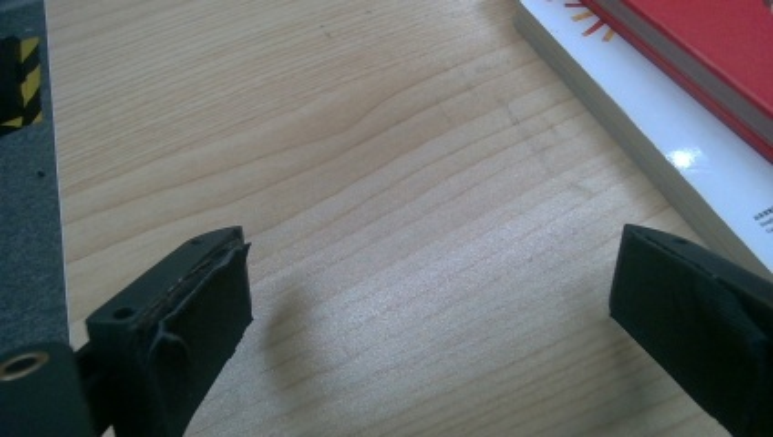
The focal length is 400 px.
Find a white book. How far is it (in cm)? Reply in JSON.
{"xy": [710, 173], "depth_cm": 10.3}
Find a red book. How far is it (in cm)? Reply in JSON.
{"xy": [704, 39], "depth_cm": 10.8}
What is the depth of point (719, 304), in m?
0.063
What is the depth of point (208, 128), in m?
0.139
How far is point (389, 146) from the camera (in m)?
0.129
